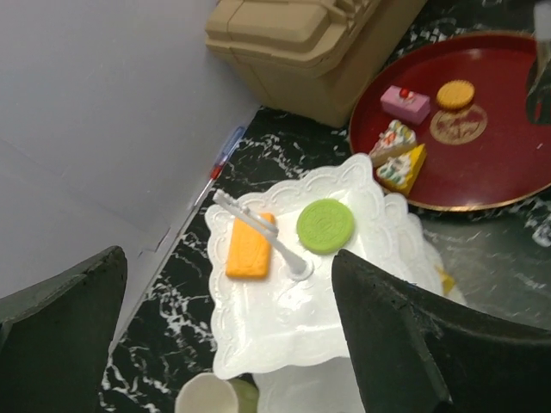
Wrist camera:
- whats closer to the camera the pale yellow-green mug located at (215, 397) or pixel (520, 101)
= pale yellow-green mug located at (215, 397)
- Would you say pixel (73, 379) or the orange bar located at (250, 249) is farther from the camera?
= orange bar located at (250, 249)
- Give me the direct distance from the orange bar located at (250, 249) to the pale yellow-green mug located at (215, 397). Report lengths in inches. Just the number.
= 9.8
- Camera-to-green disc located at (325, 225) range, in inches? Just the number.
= 11.3
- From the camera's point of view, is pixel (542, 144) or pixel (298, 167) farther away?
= pixel (298, 167)
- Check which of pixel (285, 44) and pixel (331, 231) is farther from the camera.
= pixel (285, 44)
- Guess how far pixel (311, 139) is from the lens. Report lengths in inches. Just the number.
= 26.3
